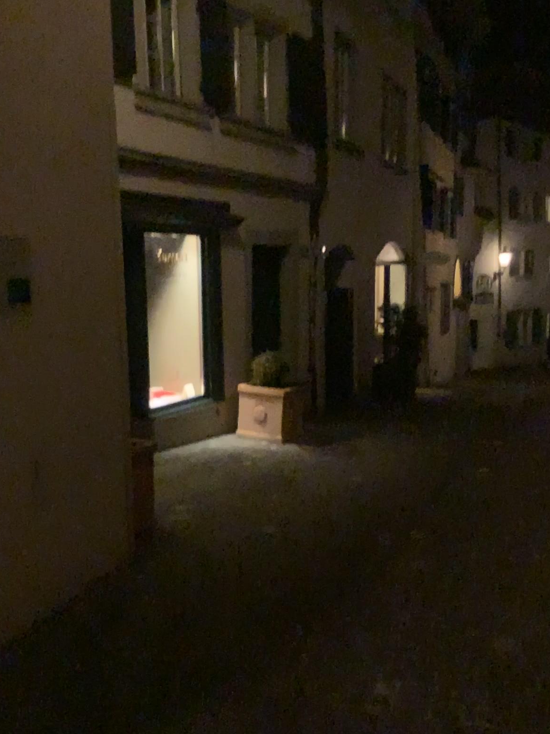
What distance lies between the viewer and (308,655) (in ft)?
11.0

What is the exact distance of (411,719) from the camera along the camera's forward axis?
2842mm

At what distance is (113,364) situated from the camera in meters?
4.01

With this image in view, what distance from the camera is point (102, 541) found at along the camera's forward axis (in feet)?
13.2

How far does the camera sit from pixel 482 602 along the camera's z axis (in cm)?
393

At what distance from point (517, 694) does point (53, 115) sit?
3160 millimetres

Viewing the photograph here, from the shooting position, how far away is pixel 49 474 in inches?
138

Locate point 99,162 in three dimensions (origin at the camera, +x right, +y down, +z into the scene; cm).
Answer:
(-90, -105, 386)

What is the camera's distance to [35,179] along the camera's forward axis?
332cm

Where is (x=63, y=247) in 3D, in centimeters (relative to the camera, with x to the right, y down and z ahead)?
(-100, -57, 355)

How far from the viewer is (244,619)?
3.68m

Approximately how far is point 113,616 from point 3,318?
5.01ft

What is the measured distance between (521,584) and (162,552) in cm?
207

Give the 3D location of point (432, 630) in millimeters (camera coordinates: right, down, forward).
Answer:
(738, 1234, 3594)

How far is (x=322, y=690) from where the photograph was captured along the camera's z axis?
3.05m
